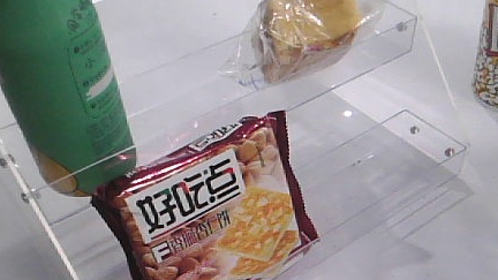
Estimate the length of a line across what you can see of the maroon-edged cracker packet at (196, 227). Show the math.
Actual size ≈ 13.5 cm
Endpoints: (128, 261), (295, 179)
Apparent size = sqrt((295 - 128)^2 + (261 - 179)^2) = 186 px
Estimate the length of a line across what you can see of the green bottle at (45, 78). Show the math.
Actual size ≈ 6.2 cm
Endpoints: (4, 91), (110, 60)
Apparent size = sqrt((110 - 4)^2 + (91 - 60)^2) = 110 px
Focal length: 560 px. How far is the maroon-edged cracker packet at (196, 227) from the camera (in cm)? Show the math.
Distance from the camera = focal length * actual size / apparent size = 560 * 13.5 / 186 = 40.6 cm
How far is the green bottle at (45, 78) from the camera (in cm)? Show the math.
Distance from the camera = focal length * actual size / apparent size = 560 * 6.2 / 110 = 31.6 cm
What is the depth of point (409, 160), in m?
0.546
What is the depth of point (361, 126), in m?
0.586
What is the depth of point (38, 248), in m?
0.486
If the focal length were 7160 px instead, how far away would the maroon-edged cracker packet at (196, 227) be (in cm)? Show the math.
Distance from the camera = focal length * actual size / apparent size = 7160 * 13.5 / 186 = 519.7 cm
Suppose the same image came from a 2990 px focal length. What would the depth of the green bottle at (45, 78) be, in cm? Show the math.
Distance from the camera = focal length * actual size / apparent size = 2990 * 6.2 / 110 = 168.5 cm
